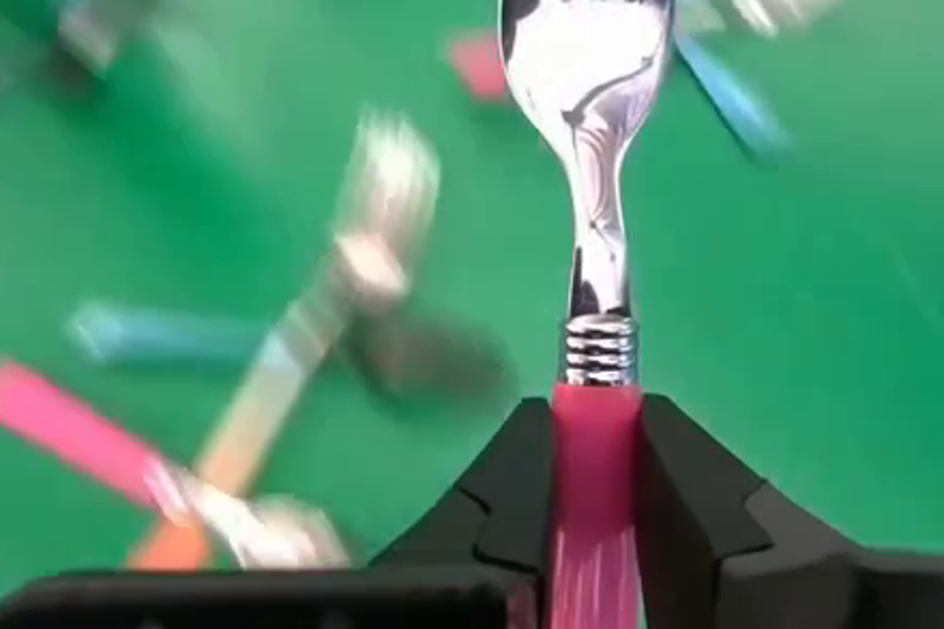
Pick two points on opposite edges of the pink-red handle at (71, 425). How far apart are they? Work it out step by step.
True span ≈ 2.0 cm
Endpoints: (55, 453), (84, 403)
Span in the image = sqrt((84 - 55)^2 + (453 - 403)^2) = 58 px
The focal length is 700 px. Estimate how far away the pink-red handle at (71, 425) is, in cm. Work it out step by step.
Depth = focal length * true span / span in the image = 700 * 2.0 / 58 = 24.1 cm
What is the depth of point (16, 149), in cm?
35.4
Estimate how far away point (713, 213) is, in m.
0.267
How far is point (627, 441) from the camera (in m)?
0.094
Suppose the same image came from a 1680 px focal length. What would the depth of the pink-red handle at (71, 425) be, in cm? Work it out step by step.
Depth = focal length * true span / span in the image = 1680 * 2.0 / 58 = 57.9 cm
